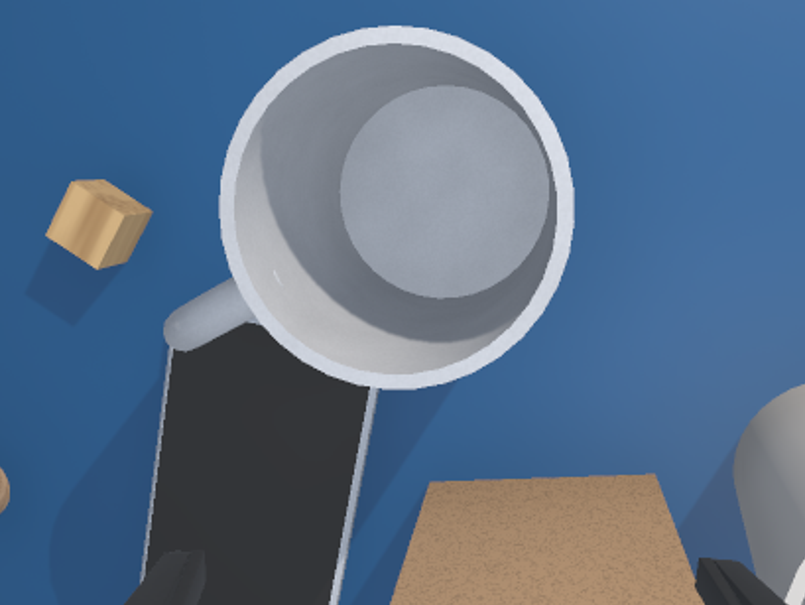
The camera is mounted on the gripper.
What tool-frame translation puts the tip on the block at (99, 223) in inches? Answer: 3.8 left, then 1.1 up, then 5.3 forward
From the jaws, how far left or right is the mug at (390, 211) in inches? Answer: 0.3 left
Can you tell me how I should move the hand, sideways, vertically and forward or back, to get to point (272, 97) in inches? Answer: 1.2 left, then 2.6 up, then 2.0 forward
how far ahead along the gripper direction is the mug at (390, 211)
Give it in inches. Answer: 5.3
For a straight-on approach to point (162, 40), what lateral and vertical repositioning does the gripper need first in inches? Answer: 3.1 left, then 3.2 up
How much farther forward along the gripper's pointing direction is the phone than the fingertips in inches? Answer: 5.1
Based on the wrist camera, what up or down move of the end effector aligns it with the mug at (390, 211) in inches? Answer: 1.3 up
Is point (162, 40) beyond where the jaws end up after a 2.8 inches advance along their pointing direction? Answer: yep
